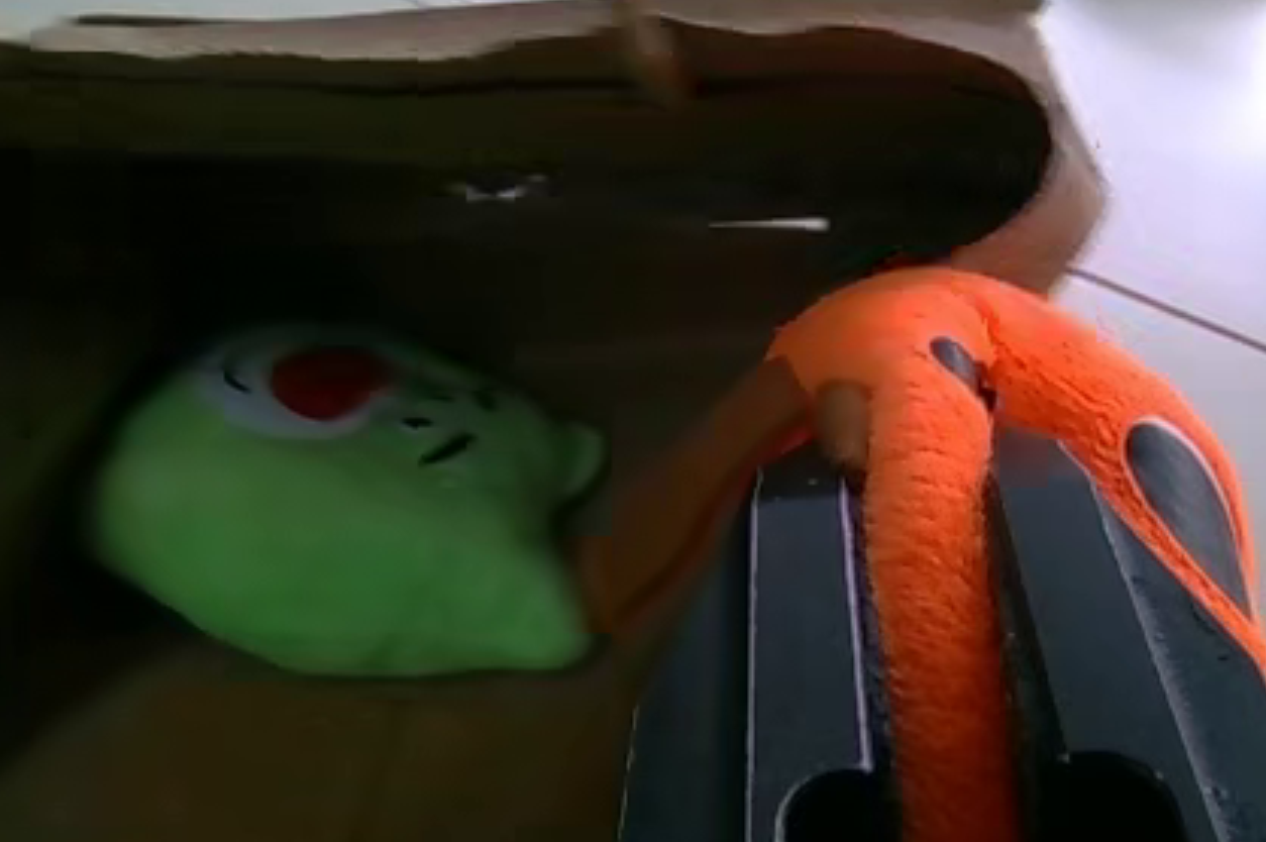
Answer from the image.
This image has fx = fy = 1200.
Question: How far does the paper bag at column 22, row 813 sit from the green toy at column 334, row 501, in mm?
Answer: Approx. 68 millimetres.

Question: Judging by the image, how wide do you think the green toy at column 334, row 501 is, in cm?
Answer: Approx. 8.2 centimetres.

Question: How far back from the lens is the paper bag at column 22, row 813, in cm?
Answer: Approx. 19.0 centimetres.

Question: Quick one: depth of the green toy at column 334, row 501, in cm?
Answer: Approx. 20.8 centimetres.

